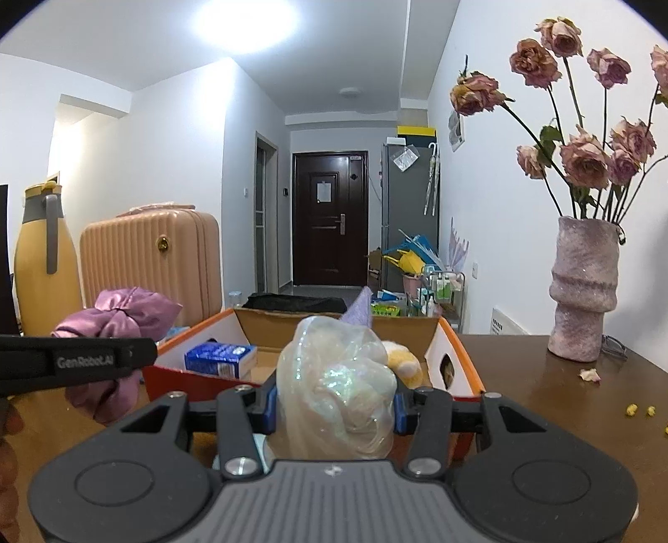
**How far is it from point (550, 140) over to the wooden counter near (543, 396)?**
It comes to 34.5 centimeters.

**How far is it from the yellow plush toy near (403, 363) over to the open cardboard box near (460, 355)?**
It comes to 6.1 centimeters.

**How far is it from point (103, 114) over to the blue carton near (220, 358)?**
It comes to 382.0 centimeters.

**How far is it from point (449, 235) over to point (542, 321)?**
It comes to 157.2 centimeters.

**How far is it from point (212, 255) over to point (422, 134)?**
It comes to 286.2 centimeters.

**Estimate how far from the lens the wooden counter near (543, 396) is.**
Somewhere near 30.7 centimeters.

